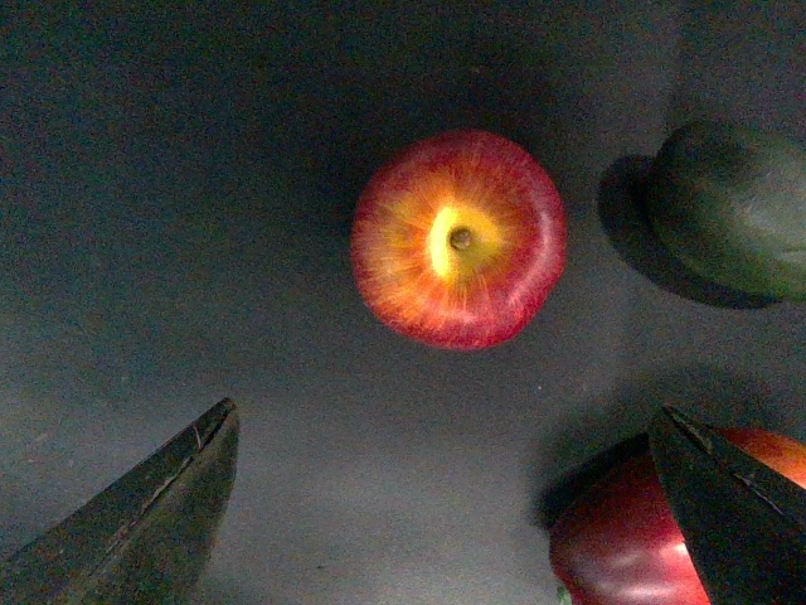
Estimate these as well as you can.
**After releasing the green fruit at <726, 183>, which way in the camera image should the wrist move to get to the glossy red apple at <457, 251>, right or left?**
left

**Of the glossy red apple and the green fruit at <726, 183>, how many sit further right in the photo than the green fruit at <726, 183>: one or none?**
none

